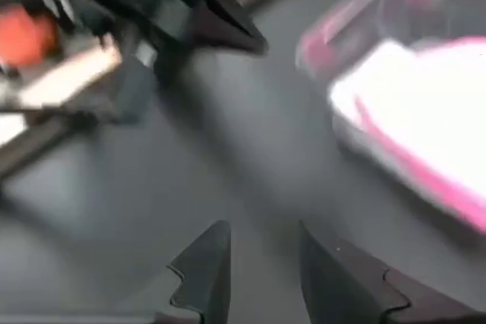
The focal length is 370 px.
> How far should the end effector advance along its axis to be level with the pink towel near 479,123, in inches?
7 inches from the fingertips.
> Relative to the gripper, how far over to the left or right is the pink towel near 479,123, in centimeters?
Estimate: 18 centimeters to the right.
